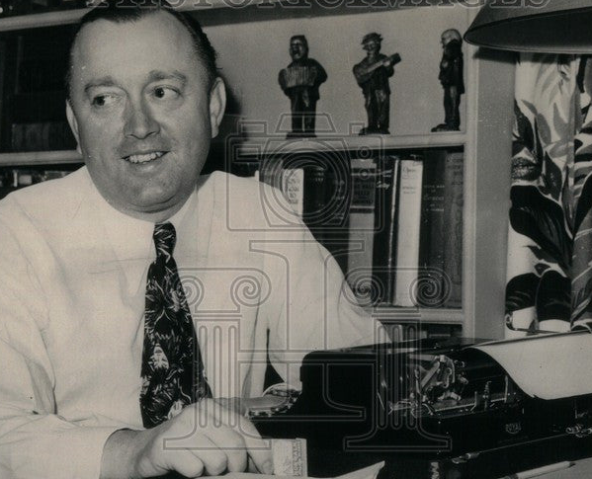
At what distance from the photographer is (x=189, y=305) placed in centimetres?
142

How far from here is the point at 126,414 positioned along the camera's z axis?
1.36 meters

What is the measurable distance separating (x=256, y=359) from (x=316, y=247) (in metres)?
0.22

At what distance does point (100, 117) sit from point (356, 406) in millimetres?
652

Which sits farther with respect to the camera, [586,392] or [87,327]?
[87,327]

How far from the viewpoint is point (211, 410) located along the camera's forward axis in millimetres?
982

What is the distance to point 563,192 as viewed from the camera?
1663mm

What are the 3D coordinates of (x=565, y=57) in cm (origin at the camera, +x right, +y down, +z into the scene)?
(47, -31, 165)

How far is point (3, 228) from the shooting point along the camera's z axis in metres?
1.41

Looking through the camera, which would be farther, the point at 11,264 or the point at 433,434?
the point at 11,264

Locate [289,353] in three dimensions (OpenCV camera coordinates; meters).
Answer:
(-0.01, 0.18, 1.50)

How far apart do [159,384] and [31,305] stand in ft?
0.70

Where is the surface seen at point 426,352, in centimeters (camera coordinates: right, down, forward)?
(15, 13, 105)

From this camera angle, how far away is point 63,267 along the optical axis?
1.38m

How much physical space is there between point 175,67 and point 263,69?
0.40 meters

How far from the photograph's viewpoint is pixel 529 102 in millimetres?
1665

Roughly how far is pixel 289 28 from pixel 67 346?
0.77 metres

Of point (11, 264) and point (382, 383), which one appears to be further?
point (11, 264)

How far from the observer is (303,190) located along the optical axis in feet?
5.34

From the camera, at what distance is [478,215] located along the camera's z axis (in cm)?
163

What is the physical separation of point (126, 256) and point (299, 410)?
19.1 inches
